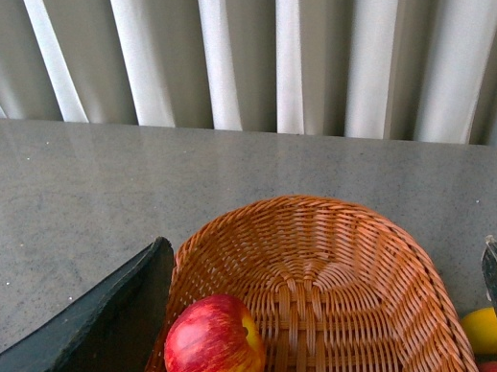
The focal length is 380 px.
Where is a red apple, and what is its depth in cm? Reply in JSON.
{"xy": [212, 346], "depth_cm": 24.8}
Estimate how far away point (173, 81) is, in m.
0.678
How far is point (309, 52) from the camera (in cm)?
61.0
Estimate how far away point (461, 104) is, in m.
0.641
